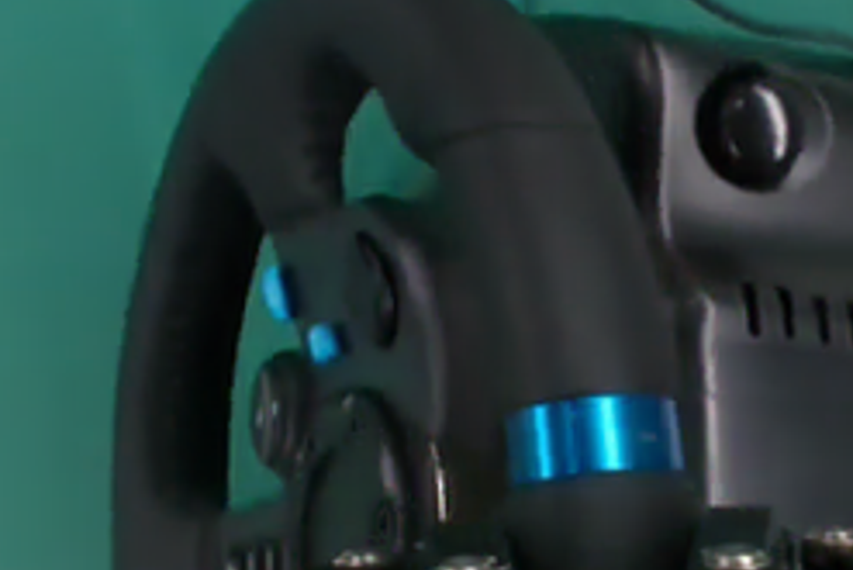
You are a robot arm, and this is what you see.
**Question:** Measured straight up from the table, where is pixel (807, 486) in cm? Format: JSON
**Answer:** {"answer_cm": 14.8}

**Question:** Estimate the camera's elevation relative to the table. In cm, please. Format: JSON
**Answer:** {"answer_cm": 53.3}

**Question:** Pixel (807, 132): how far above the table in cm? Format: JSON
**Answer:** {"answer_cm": 12.3}

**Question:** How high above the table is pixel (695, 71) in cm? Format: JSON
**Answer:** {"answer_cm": 12.8}

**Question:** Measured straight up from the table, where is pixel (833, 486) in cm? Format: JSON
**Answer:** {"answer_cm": 14.4}

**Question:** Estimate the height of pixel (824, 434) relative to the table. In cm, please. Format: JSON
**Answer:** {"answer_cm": 14.4}

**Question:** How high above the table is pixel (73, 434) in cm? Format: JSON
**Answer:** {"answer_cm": 0.0}

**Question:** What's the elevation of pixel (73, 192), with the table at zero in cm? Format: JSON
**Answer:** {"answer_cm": 0.0}

